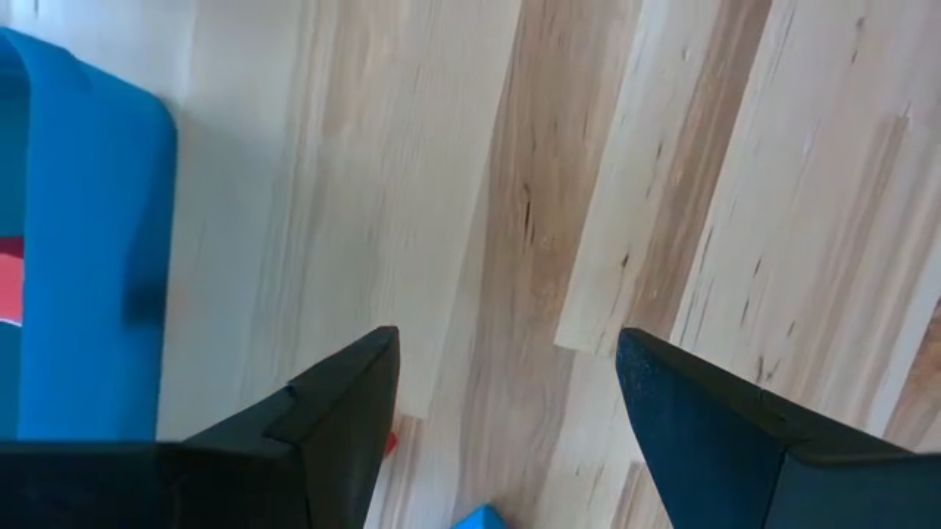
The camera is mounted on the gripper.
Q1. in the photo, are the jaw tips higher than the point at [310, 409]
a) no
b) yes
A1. b

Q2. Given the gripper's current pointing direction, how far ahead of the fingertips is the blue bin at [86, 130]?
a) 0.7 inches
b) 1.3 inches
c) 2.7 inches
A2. c

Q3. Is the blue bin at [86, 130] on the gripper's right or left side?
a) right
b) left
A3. b

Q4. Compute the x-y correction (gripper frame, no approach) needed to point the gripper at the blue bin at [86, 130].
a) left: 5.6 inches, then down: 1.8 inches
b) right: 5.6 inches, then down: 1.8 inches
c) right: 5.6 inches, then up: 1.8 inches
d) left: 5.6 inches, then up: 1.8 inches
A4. d

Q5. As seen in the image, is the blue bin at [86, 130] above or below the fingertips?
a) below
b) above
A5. b

